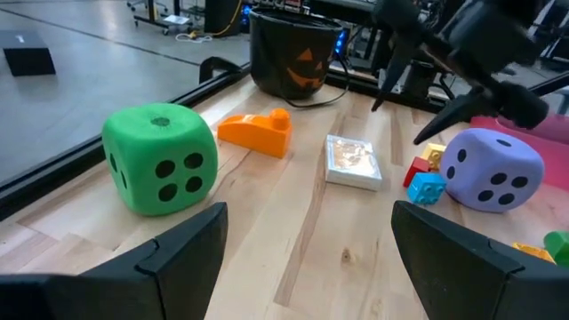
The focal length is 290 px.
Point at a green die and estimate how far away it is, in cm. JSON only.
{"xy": [158, 141], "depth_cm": 22.6}
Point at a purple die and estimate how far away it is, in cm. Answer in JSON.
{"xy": [492, 168], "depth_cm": 32.0}
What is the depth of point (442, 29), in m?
0.27
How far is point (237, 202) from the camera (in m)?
0.29
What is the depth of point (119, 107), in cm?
204.3
